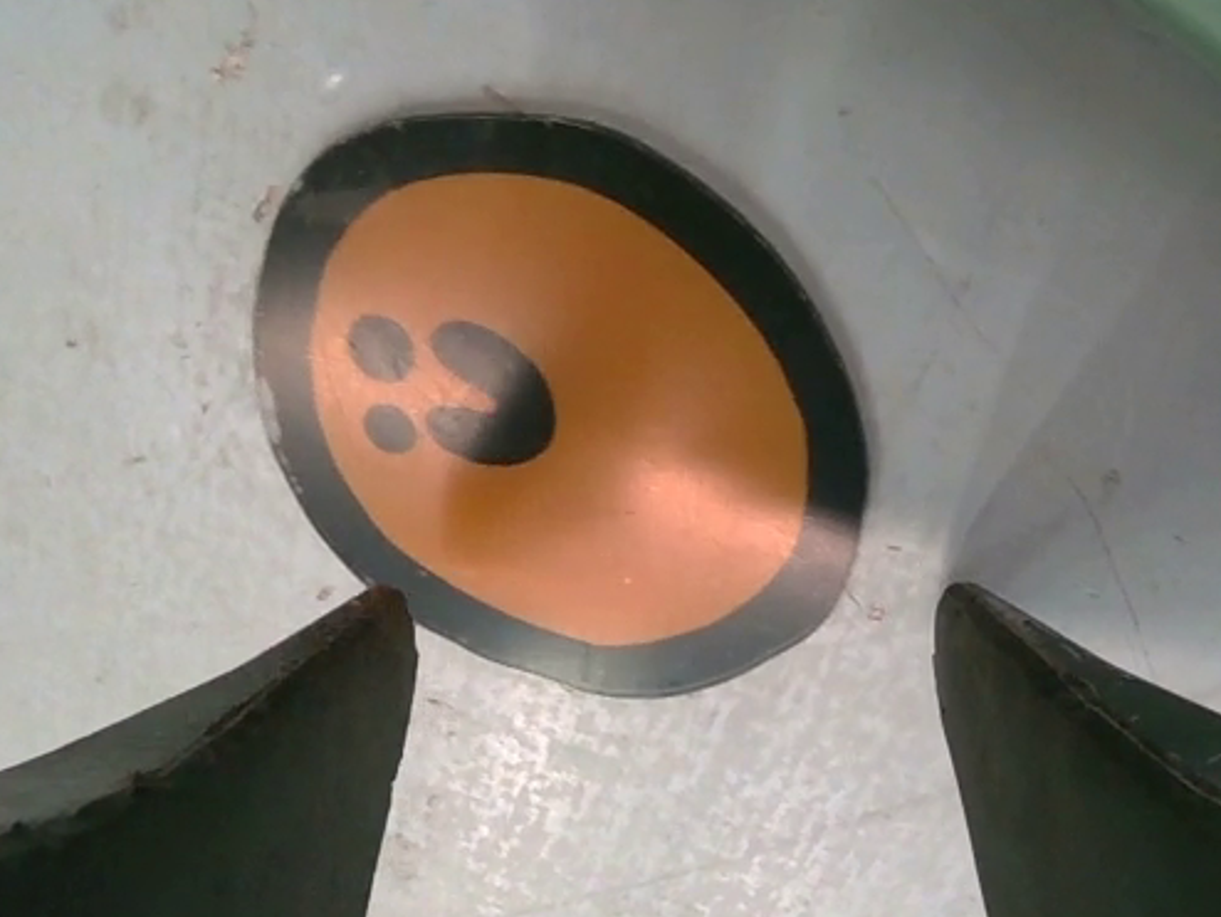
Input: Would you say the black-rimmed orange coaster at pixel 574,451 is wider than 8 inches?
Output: Nope.
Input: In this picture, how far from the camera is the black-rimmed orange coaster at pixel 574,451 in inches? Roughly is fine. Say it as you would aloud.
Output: Six inches.
